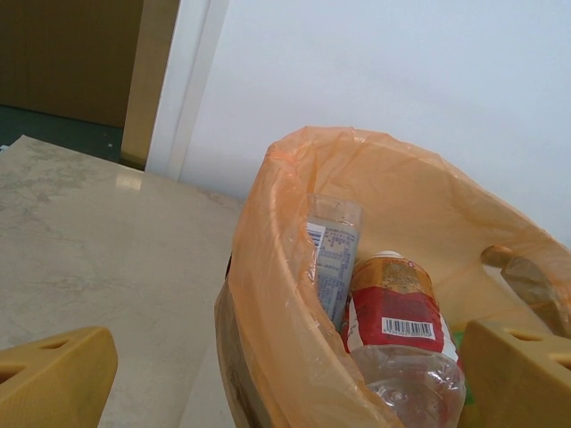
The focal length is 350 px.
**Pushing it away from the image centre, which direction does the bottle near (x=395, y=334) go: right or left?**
right

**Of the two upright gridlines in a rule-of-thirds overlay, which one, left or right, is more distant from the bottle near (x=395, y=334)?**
left

